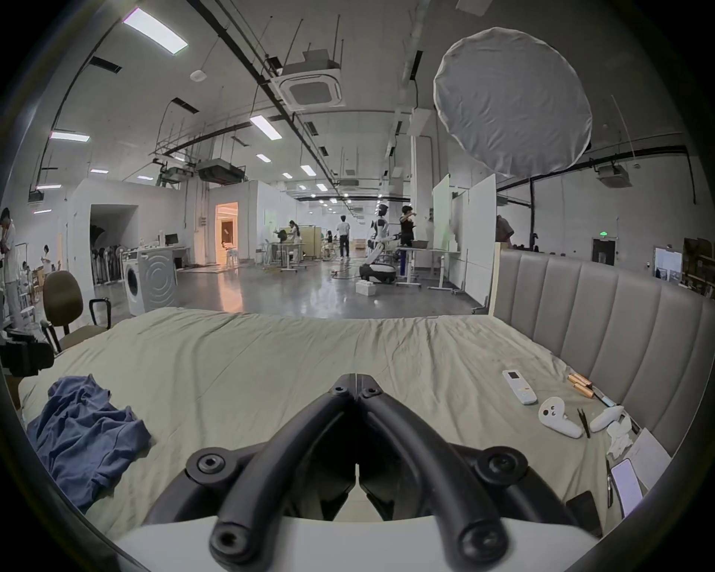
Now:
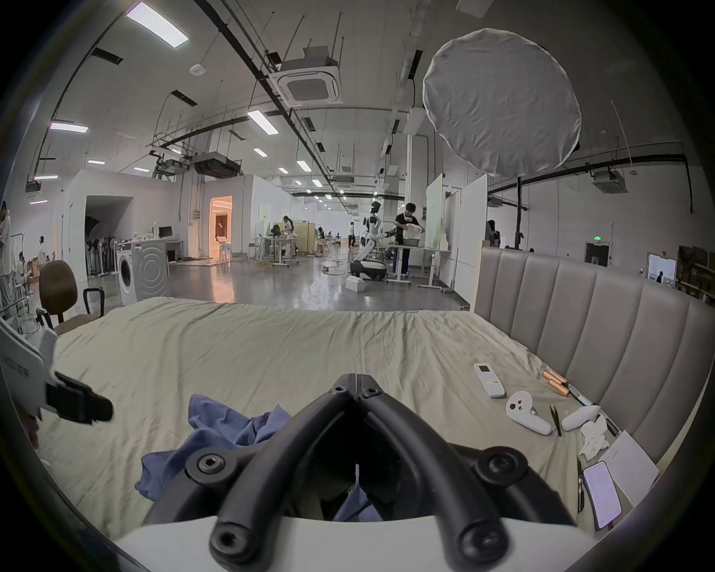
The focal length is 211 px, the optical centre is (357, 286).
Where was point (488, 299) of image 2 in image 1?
[508, 303]
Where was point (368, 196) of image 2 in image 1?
[373, 199]
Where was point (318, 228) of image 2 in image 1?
[326, 232]
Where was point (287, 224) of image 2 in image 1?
[293, 229]
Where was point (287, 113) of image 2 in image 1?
[290, 117]
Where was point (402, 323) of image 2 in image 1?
[425, 331]
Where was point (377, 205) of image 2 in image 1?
[383, 207]
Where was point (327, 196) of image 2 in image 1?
[332, 199]
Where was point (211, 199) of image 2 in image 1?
[216, 206]
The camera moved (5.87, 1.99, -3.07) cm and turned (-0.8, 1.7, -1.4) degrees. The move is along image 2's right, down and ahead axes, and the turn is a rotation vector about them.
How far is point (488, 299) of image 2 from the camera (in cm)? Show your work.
Same point in image 1: (508, 303)
Lens distortion: too large to triangulate
Estimated depth ≈ 87.2 cm
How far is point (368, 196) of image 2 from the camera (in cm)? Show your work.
Same point in image 1: (373, 199)
Lens distortion: small
Corrected for the turn = (373, 199) rotated by (0.8, -1.7, 1.4) degrees = (369, 196)
Disparity in x = 369 - 368 = 1 px, too small to triangulate
Estimated depth ≈ 694.1 cm
